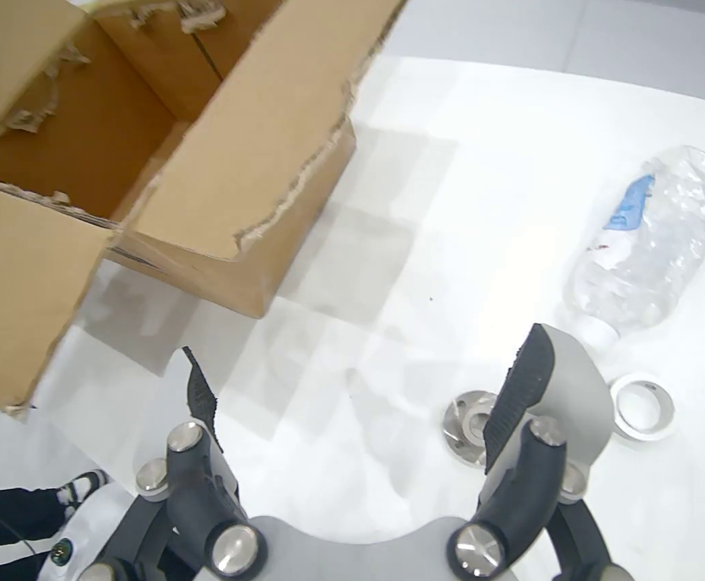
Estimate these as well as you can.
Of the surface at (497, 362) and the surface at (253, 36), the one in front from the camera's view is the surface at (497, 362).
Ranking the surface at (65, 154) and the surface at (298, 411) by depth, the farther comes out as the surface at (65, 154).
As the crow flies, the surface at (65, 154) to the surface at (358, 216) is 36.4 centimetres.
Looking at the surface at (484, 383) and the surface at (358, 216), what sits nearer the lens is the surface at (484, 383).
